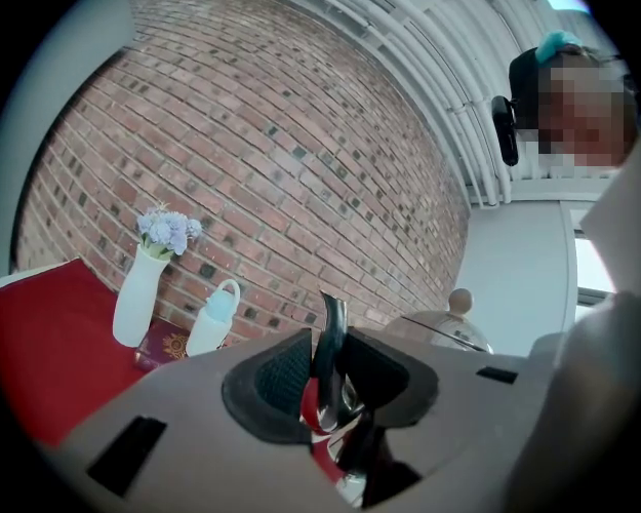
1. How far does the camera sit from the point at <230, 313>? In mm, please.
314
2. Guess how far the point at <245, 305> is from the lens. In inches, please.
17.3
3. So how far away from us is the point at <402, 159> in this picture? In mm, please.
677
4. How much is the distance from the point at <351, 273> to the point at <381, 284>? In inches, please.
7.6
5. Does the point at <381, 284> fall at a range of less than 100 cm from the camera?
Yes
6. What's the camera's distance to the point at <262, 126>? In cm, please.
38.8
